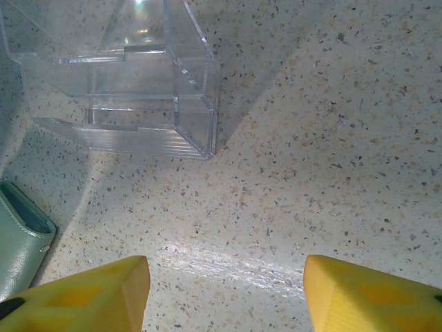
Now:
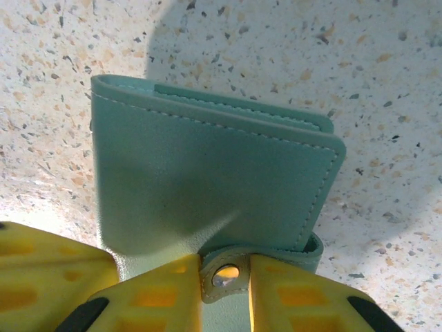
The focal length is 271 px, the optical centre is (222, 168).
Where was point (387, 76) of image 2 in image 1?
[154, 223]
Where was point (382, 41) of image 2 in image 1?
[149, 210]
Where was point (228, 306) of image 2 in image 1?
out of view
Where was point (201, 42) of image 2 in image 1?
[93, 215]
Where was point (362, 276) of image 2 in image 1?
[180, 326]
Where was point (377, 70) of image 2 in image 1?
[150, 221]
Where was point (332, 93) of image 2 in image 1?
[139, 231]
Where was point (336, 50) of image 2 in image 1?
[136, 215]
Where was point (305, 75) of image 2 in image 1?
[128, 224]
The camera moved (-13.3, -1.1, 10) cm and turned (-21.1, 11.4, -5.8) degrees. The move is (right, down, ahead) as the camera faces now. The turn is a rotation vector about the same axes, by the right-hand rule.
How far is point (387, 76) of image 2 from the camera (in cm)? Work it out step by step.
Match in image 1: (154, 223)
Lens distortion: small
Without the rotation = (154, 223) rotated by (21.1, -11.4, 5.8) degrees = (92, 112)
Shift in x = 92 - 387 = -295 px
Pixels from centre = 92 - 222 = -130 px
Depth = (focal length * move right - pixels from centre * move ahead) / shift = (271 * (-13.3) - (-130) * 10) / (-295) = (-3604.3 - (-1300)) / (-295) = -2304.3 / (-295) = 7.8 cm
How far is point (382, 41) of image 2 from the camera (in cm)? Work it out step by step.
Match in image 1: (149, 210)
Lens distortion: small
Without the rotation = (149, 210) rotated by (21.1, -11.4, 5.8) degrees = (86, 97)
Shift in x = 86 - 382 = -296 px
Pixels from centre = 86 - 222 = -136 px
Depth = (focal length * move right - pixels from centre * move ahead) / shift = (271 * (-13.3) - (-136) * 10) / (-296) = (-3604.3 - (-1360)) / (-296) = -2244.3 / (-296) = 7.6 cm
